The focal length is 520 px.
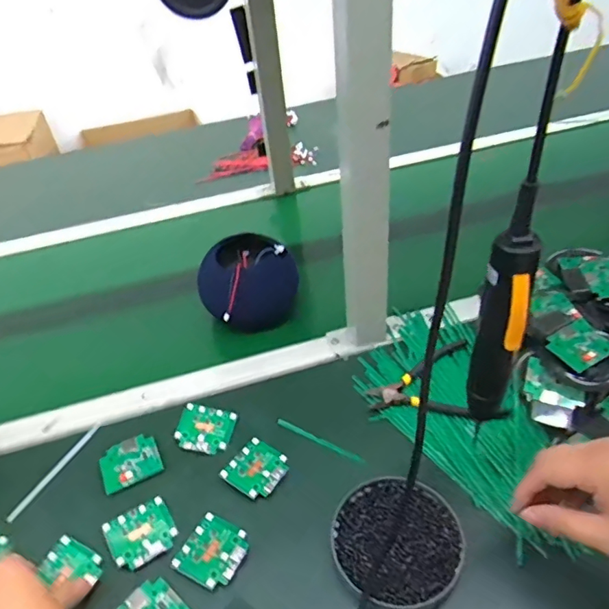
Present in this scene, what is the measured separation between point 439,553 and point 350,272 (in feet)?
1.086

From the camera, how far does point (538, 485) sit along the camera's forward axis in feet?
1.314

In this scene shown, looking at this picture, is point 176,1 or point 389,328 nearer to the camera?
point 176,1

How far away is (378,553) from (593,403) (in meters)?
0.287

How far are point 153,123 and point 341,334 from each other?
2.204 m

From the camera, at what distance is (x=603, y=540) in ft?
1.210

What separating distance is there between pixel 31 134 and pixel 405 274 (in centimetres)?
186.4

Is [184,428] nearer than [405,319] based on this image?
Yes

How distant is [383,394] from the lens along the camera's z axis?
59.6cm

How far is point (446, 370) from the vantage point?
62.6 cm

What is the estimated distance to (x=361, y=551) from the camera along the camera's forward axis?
1.494 feet

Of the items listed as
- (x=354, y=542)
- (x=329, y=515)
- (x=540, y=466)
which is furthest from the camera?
(x=329, y=515)

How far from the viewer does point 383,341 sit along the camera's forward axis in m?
0.676

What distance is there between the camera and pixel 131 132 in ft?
8.481

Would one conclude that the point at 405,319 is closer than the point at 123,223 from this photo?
Yes

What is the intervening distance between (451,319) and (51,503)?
52.4 centimetres

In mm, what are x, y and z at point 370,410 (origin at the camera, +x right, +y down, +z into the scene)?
(76, 122, 594)

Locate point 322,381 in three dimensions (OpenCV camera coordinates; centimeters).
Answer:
(2.2, 9.5, 63.5)

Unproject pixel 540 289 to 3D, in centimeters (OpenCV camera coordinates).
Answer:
(31.5, -2.1, 68.9)

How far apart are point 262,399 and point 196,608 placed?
0.759 ft

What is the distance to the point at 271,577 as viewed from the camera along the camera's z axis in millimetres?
465

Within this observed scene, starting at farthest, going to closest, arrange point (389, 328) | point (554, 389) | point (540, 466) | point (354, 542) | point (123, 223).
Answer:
point (123, 223)
point (389, 328)
point (554, 389)
point (354, 542)
point (540, 466)

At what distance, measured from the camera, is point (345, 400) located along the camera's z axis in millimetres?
610
